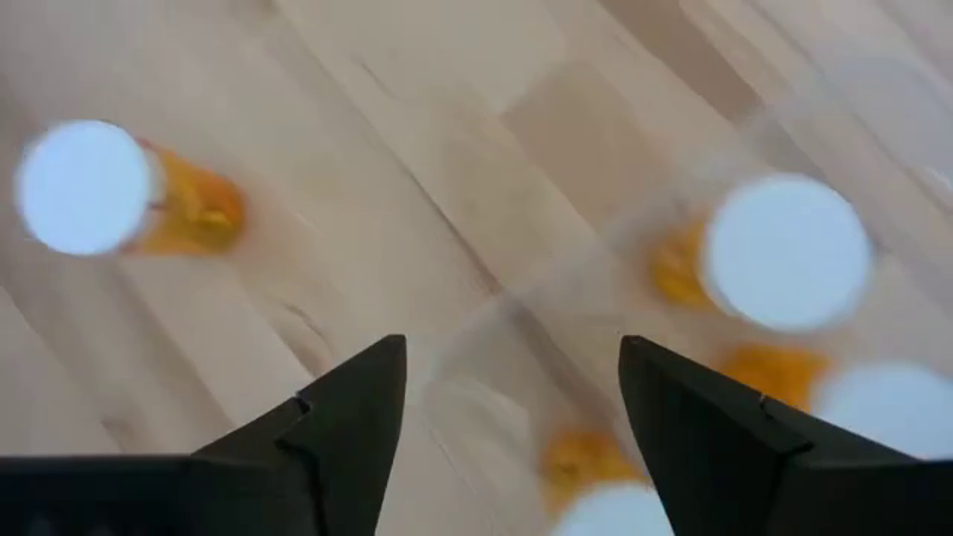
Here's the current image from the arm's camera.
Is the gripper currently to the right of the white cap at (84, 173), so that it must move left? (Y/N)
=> Y
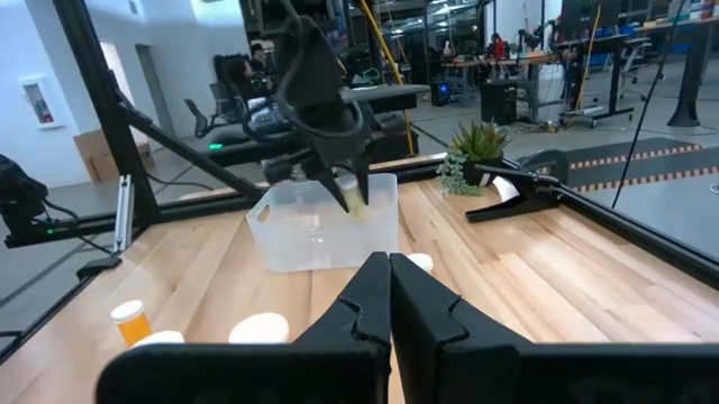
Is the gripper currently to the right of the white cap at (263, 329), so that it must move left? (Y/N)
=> Y
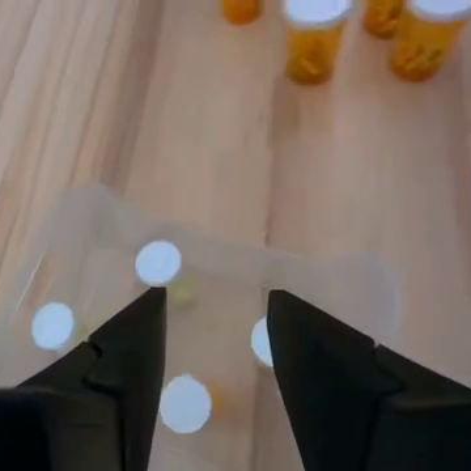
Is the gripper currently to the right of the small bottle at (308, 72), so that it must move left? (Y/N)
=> N
